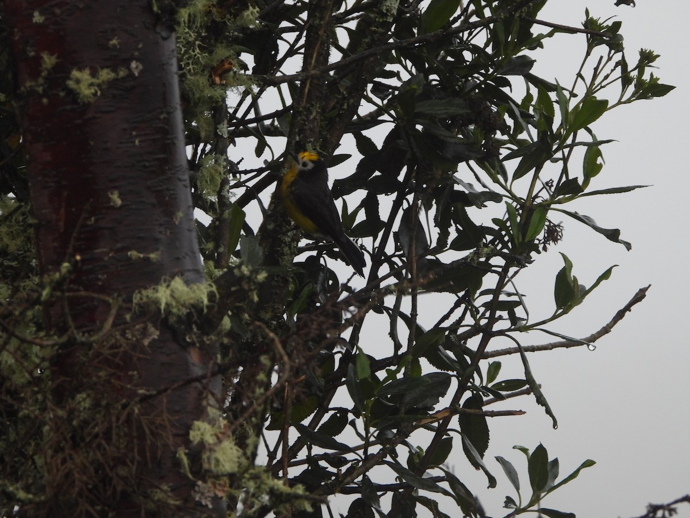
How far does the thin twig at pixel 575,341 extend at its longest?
Somewhere around 17.8 cm.

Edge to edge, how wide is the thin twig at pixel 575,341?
Close to 0.8 cm.

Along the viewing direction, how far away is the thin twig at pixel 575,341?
Maybe 113.4 cm.

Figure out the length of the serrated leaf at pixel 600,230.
Roughly 8.5 cm at its longest.

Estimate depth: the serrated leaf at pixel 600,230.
Approximately 112.3 cm.

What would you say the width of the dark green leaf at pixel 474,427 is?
Probably around 2.8 cm.

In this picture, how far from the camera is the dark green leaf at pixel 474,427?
Looks like 113.1 cm.

